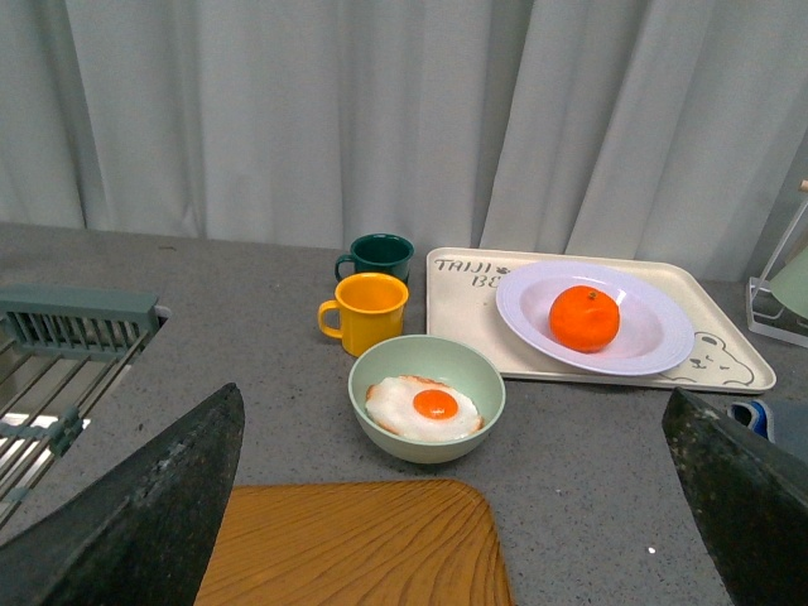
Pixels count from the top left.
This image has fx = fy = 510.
finger-to-wooden board at pixel <410, 542> gap (cm) ... 29.6
